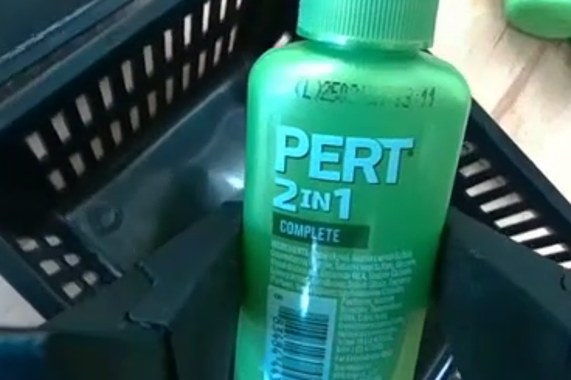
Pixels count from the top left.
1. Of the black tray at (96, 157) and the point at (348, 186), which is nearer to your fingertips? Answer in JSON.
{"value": "point at (348, 186)"}
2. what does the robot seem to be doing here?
It seems to be picking up or placing a bottle at the basket.
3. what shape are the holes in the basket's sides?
Mostly narrow rounded rectangles
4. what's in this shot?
A green Pert 2 in 1 bottle sits between dark gripper fingers over a black slotted plastic basket, with part of another green object on a light wood surface at the top right.
